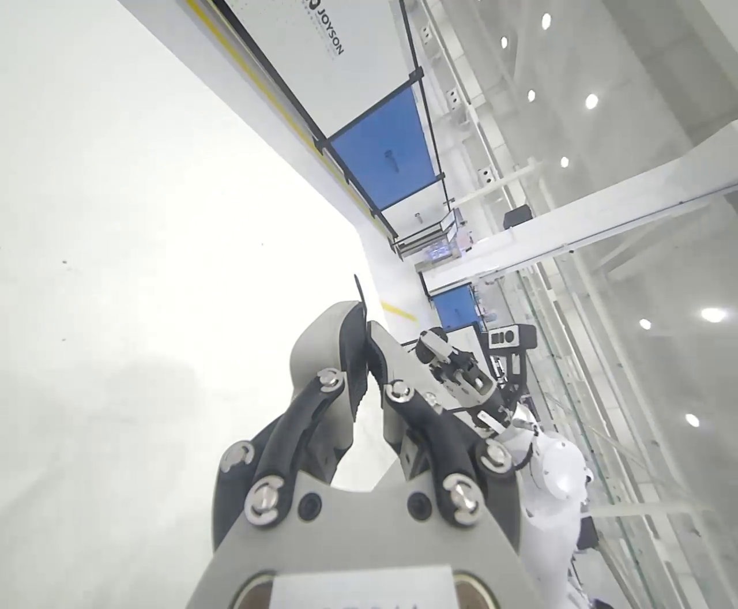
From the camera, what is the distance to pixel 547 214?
3.05m

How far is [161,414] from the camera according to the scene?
182mm

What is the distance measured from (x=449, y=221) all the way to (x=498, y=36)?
353.2cm

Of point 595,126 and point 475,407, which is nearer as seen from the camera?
point 475,407

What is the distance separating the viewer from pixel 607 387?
4216 mm

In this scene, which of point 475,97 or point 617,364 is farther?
point 475,97

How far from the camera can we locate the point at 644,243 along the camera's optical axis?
3193mm

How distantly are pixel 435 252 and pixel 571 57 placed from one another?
9.392 ft

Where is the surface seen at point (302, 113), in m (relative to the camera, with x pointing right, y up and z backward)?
(-0.479, 1.642, -2.041)

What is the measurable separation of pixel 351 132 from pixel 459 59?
4.19 metres

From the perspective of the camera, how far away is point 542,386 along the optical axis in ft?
15.45

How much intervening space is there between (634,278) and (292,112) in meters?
4.65

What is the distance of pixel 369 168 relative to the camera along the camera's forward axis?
8.582 feet

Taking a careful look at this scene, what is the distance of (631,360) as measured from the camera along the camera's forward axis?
12.799 feet

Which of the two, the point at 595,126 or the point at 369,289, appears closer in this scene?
the point at 369,289

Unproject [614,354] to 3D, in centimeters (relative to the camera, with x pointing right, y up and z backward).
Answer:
(396.2, -52.1, -404.1)

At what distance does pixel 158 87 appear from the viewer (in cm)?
26.7

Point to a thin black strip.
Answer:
[358, 288]
